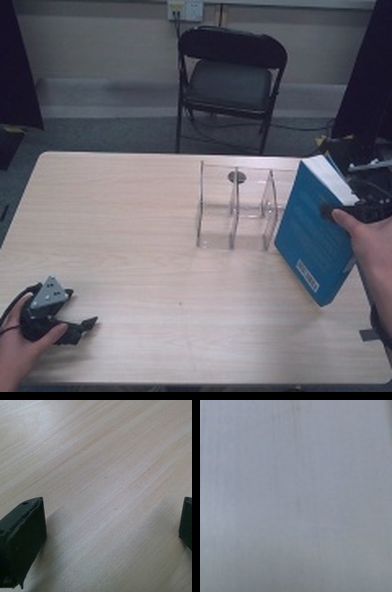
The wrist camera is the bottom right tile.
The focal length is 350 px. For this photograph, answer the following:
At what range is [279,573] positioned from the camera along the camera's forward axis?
6.7cm

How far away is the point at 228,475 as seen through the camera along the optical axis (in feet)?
0.23

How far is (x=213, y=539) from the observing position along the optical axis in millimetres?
67

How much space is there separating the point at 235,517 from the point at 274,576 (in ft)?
0.04

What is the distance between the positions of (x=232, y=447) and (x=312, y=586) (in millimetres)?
32

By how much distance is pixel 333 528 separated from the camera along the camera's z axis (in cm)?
7.2

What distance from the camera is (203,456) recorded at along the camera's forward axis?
0.235ft

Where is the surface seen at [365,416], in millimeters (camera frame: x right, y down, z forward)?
(15, -18, 81)

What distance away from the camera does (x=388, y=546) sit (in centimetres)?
7.2

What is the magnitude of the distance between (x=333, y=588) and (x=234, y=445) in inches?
1.35

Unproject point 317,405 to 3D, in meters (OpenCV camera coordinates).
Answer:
(0.005, -0.021, 0.080)

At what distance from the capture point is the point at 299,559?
2.69 inches

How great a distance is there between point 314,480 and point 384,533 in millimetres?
17

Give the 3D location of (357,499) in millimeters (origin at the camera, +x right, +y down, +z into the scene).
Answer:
(12, 1, 75)

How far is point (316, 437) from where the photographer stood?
0.08 metres

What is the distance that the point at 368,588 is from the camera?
68 mm
